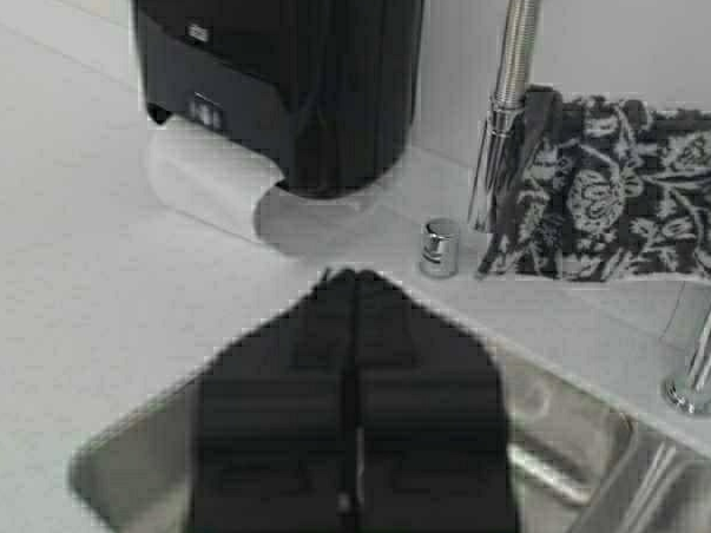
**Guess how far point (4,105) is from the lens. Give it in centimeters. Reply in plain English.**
Along the camera's viewing axis, point (4,105) is 109.7 cm out.

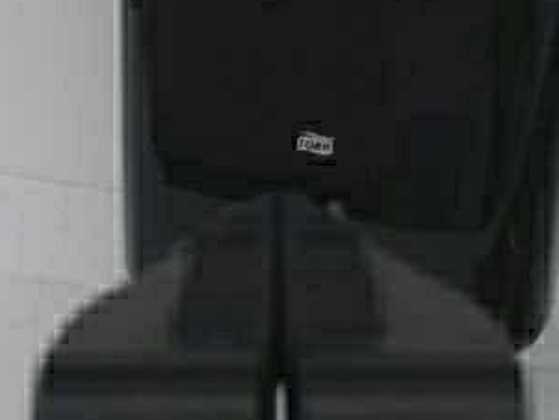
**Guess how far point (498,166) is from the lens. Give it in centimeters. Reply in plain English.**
Along the camera's viewing axis, point (498,166) is 76.4 cm out.

